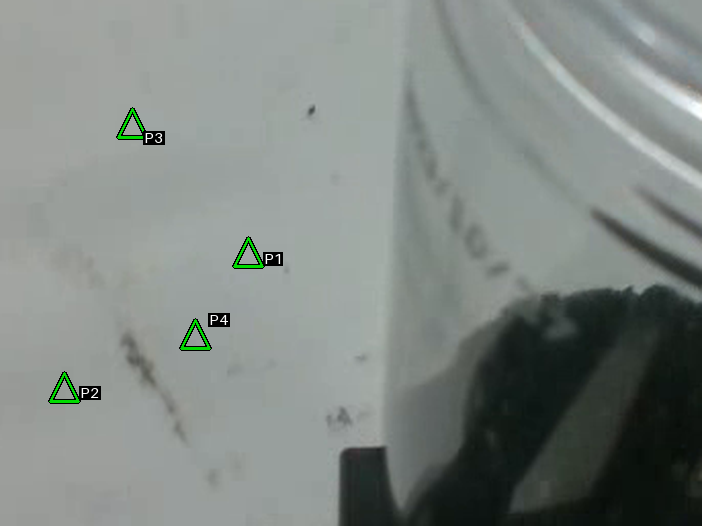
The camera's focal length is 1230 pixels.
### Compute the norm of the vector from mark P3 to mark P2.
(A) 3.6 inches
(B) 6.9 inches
A

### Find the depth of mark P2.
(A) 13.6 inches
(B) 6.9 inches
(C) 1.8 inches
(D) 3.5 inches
A

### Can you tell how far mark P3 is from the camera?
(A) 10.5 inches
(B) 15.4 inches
B

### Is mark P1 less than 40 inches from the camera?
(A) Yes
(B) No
A

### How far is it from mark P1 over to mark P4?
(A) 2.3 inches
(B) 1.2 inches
B

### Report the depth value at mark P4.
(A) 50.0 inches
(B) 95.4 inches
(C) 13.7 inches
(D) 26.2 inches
C

